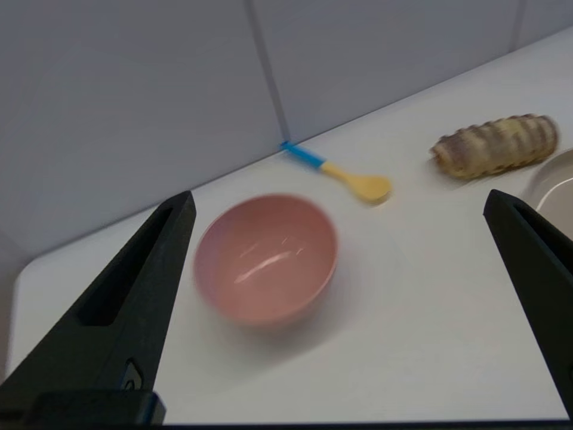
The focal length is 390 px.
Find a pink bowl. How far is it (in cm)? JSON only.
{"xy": [267, 258], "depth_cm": 44.6}
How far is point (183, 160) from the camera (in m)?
0.528
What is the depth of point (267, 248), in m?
0.448
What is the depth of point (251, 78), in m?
0.488
